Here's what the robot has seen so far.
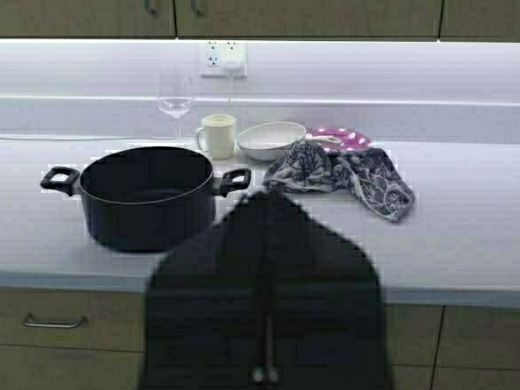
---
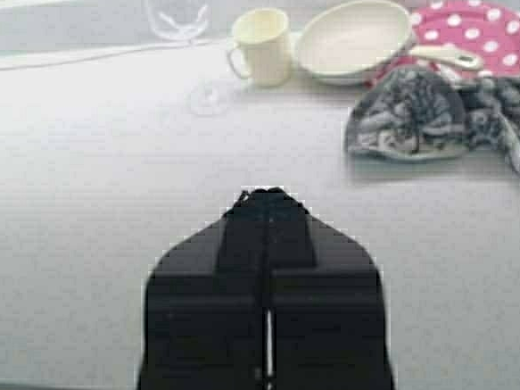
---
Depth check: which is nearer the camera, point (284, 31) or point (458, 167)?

point (458, 167)

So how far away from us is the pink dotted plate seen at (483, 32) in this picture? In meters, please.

0.72

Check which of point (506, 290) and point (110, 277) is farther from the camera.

point (110, 277)

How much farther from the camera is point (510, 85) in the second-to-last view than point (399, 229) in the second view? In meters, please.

0.66

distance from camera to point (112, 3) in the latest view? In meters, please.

0.86

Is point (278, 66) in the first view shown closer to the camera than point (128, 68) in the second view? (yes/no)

No.

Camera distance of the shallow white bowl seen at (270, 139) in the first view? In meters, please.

1.31

